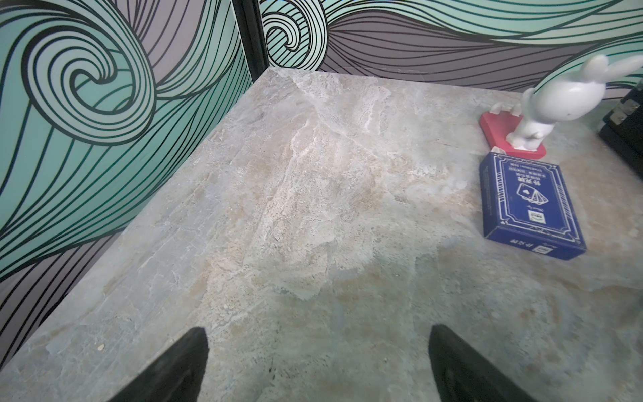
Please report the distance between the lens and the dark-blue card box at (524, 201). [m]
Maybe 0.187 m.
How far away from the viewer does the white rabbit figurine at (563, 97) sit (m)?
Its depth is about 0.192 m.
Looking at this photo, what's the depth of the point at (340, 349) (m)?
I'd estimate 0.153 m.
